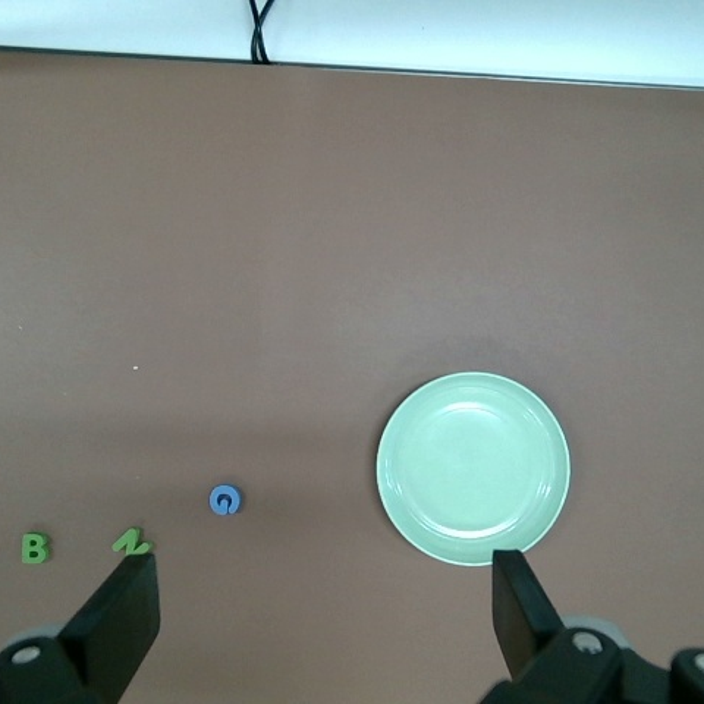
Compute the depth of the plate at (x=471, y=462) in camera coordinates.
0.598 meters.
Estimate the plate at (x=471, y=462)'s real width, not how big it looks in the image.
0.197 meters.
